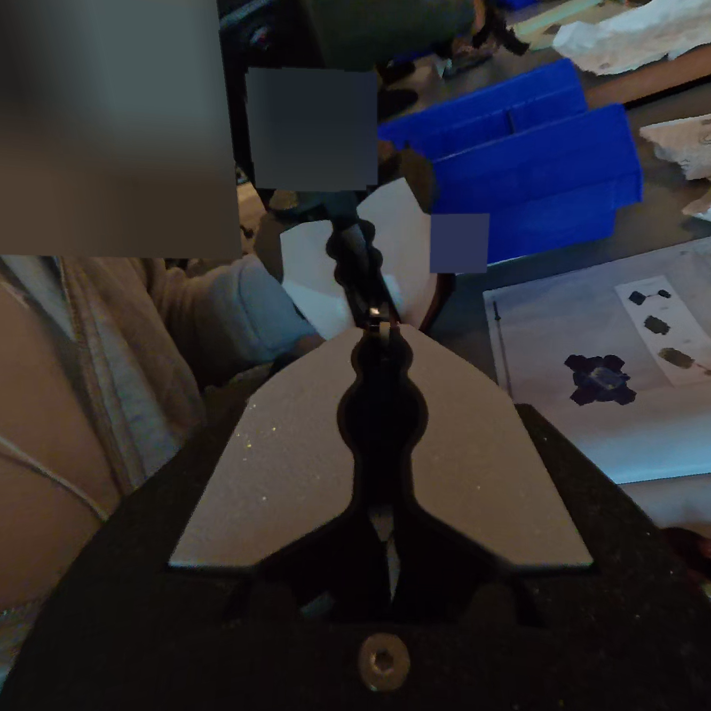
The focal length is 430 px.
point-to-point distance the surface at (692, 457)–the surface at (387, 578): 164 mm
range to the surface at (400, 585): 213 mm
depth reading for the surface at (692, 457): 196 mm
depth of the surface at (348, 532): 69 mm
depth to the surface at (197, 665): 50 mm
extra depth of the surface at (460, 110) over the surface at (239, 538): 407 mm
